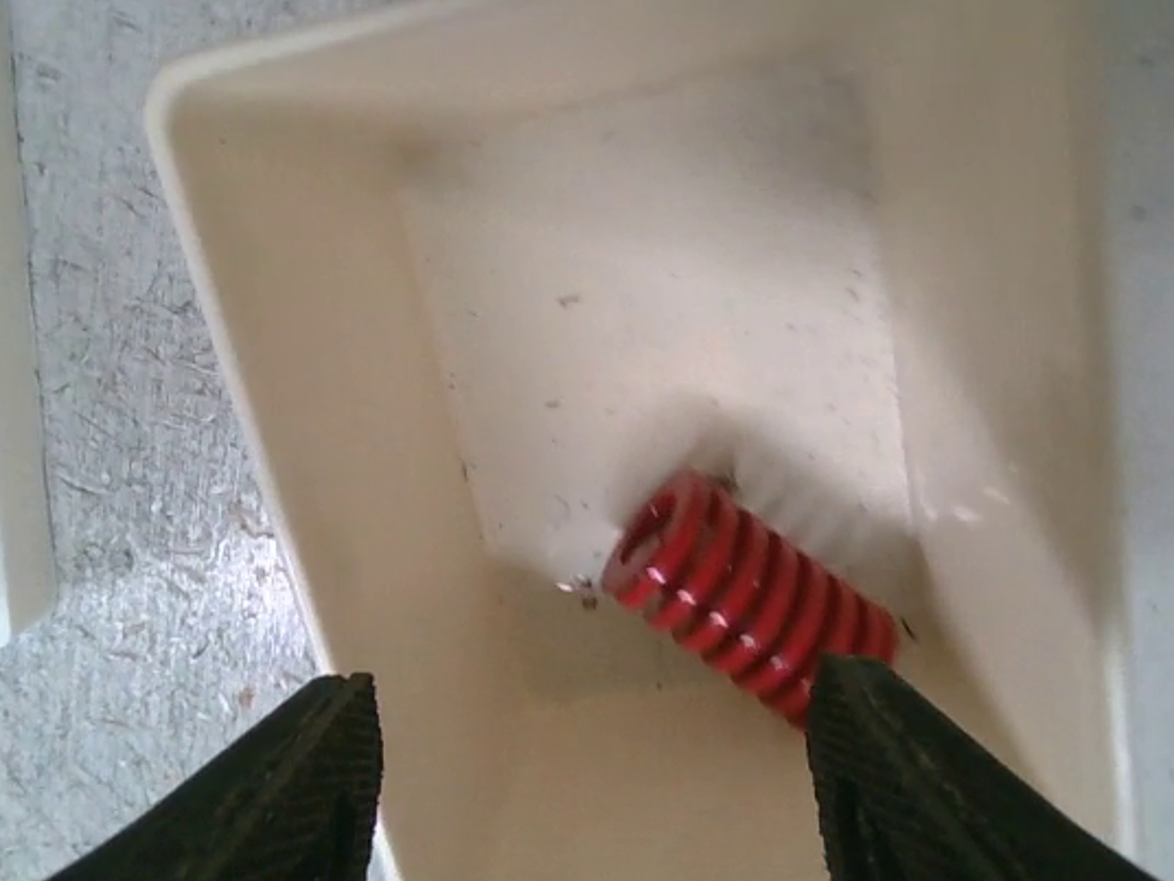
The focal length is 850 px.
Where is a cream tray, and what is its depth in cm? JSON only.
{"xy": [261, 329], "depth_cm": 12.0}
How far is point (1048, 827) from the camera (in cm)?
5.7
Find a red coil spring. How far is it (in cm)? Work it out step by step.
Pixel: (754, 597)
Opposite edges: (706, 663), (795, 547)
Size in pixels = sqrt((795 - 706)**2 + (663 - 547)**2) = 146 px
True size ~ 2.8 cm
Depth = focal length * true size / size in pixels = 850 * 2.8 / 146 = 16.3 cm
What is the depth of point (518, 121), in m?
0.164
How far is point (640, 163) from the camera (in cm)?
16.5
